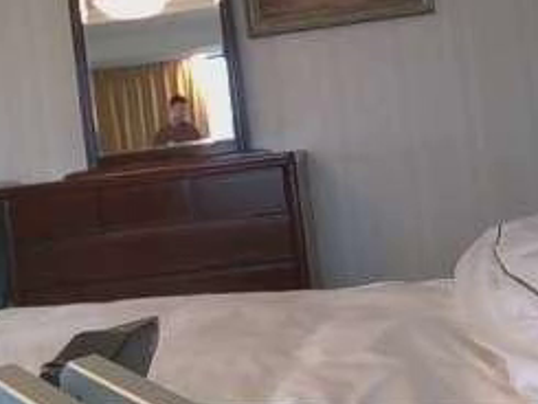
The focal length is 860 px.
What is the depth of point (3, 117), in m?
3.568
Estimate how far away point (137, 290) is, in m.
3.106
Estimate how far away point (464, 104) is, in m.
3.441
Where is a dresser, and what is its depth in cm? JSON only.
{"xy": [185, 225], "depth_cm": 309.3}
